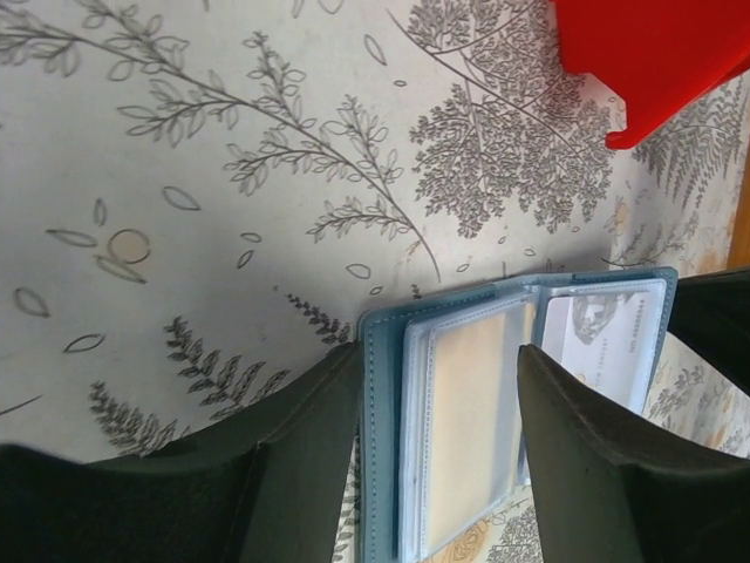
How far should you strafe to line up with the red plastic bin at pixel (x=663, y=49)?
6.7 centimetres to the right

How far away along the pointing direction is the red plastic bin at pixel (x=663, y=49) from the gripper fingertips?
7.1 centimetres

